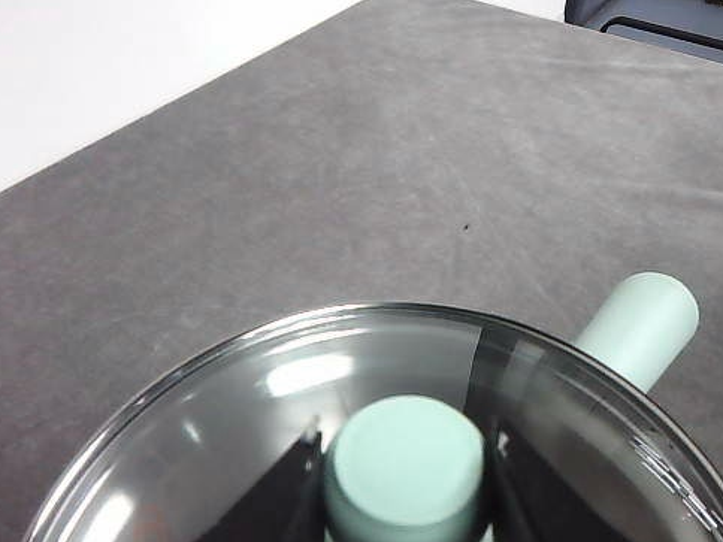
What's the z-distance of point [393, 61] from the camera? Report lengths in inches. -> 25 inches
Give me the range from the camera to point [710, 250]. Report lengths in inches. -> 17 inches
If I'm looking through this camera, how far away is point [439, 141]? Report lengths in inches. -> 21 inches
